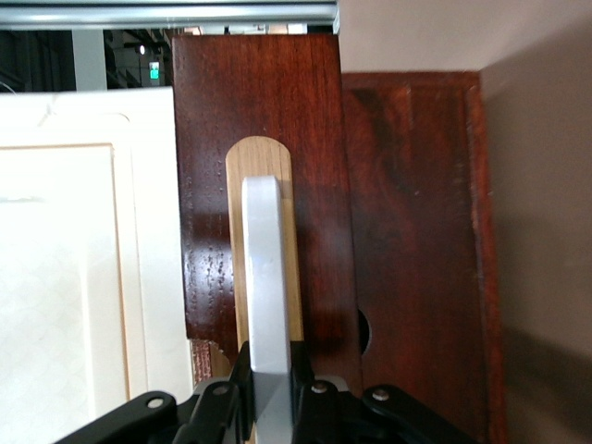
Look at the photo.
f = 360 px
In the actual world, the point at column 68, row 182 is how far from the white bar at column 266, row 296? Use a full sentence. In the real scene, the point at column 68, row 182 and the white bar at column 266, row 296 are separated by 160 millimetres, point to point.
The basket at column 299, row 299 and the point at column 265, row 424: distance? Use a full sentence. No basket in view, so I can't say.
